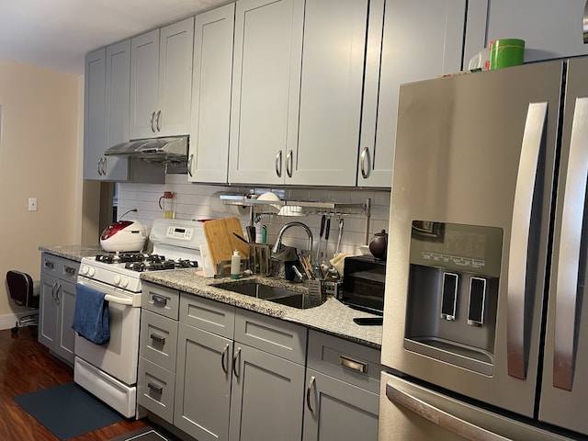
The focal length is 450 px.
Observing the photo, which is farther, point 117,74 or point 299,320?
point 117,74

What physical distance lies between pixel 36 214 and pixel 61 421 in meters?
2.48

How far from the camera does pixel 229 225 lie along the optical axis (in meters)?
2.77

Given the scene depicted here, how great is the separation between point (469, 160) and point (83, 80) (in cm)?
451

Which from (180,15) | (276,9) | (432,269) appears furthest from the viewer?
(180,15)

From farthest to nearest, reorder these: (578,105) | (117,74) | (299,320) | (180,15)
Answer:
(117,74)
(180,15)
(299,320)
(578,105)

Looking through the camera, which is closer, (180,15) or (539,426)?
(539,426)

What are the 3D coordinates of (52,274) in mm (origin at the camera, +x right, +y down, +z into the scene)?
(-1868, 416, 3496)

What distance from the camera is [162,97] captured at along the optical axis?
3.07 m

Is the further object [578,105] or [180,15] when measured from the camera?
[180,15]

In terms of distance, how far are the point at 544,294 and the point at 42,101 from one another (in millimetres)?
4732

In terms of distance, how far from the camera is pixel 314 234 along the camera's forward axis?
2652mm

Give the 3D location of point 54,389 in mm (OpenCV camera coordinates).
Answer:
(-1635, 1152, 3084)

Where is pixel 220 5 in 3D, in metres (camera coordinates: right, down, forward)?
(-0.43, -1.28, 2.68)

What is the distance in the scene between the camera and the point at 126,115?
3.38m

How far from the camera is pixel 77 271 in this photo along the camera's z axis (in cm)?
321

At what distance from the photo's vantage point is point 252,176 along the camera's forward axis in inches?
98.7

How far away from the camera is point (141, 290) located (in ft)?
8.66

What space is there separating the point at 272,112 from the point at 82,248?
217 cm

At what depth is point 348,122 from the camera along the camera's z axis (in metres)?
2.07

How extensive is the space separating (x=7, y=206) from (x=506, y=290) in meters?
4.50

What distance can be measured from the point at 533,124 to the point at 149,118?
2.68 metres

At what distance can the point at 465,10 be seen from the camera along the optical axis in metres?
1.71
